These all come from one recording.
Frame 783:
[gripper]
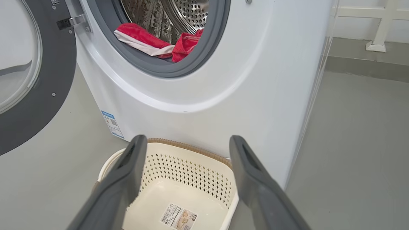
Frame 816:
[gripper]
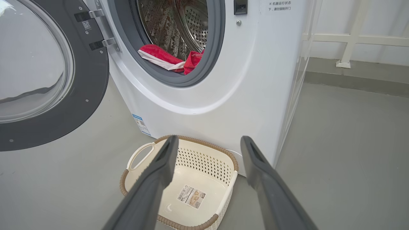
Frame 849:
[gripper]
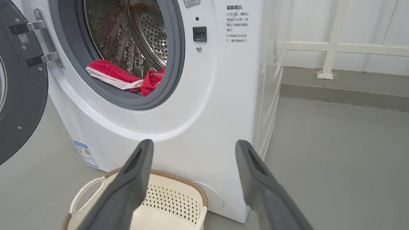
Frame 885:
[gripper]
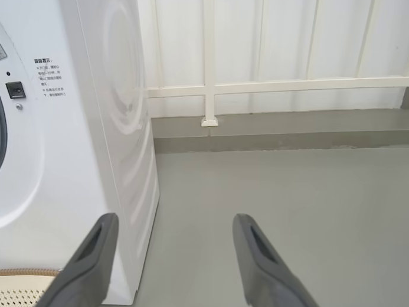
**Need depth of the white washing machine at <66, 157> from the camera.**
Its depth is about 14.9 inches.

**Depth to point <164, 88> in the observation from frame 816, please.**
Estimated at 18.3 inches.

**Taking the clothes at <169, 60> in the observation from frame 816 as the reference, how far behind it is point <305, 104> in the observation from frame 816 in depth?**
Close to 9.2 inches.

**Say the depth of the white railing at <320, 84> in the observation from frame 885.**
Its depth is about 46.0 inches.

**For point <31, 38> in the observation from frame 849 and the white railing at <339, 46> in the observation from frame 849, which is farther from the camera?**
Probably the white railing at <339, 46> in the observation from frame 849.

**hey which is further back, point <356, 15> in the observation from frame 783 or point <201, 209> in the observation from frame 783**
Point <356, 15> in the observation from frame 783 sits farther back.

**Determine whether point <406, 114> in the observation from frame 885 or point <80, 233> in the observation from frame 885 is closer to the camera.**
Looks like point <80, 233> in the observation from frame 885.

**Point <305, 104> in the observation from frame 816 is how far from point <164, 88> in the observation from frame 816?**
Around 24.8 inches.

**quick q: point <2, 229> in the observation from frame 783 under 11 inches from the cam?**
Nope.

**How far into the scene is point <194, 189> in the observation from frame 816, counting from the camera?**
Around 18.8 inches.

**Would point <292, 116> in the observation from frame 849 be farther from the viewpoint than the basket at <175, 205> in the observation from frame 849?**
Yep.

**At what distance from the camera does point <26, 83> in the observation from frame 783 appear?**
Approximately 15.5 inches.

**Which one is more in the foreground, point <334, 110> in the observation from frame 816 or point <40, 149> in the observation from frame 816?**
That would be point <334, 110> in the observation from frame 816.

